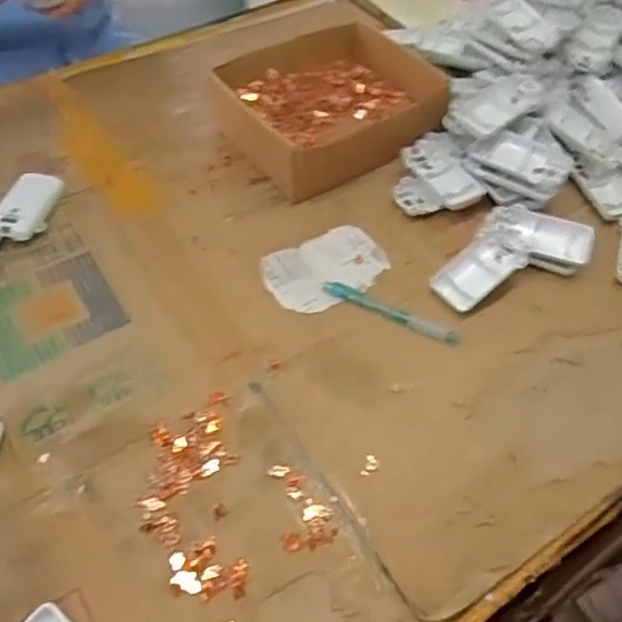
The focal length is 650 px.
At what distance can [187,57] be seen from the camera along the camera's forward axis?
0.839 meters

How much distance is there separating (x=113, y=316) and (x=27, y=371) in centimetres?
8.2

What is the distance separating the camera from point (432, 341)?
0.555 metres

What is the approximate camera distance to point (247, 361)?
1.795 ft

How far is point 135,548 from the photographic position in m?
0.458

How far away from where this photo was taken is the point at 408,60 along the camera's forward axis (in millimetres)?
711

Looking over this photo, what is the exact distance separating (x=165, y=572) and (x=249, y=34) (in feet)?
2.291

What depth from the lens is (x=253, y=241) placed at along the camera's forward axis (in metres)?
0.633

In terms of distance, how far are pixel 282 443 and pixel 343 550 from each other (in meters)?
0.093

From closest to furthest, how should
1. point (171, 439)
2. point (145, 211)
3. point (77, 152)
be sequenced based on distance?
point (171, 439), point (145, 211), point (77, 152)

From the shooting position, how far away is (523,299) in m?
0.580

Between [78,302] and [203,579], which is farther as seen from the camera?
[78,302]

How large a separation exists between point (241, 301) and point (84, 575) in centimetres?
25.3

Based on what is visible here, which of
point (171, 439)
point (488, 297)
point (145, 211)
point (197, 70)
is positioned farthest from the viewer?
point (197, 70)

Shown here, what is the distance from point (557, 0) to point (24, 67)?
2.381ft

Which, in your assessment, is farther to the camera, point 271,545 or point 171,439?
point 171,439

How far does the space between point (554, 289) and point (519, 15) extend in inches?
12.27

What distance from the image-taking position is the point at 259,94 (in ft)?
2.377

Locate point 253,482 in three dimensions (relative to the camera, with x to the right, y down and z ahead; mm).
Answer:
(-42, 128, 483)

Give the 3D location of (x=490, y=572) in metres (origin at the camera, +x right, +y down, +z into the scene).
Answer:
(0.126, 0.184, 0.448)

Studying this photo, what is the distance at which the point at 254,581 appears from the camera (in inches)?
17.49

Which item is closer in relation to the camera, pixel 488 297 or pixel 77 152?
pixel 488 297

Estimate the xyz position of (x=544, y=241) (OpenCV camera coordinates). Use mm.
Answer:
(227, -67, 620)
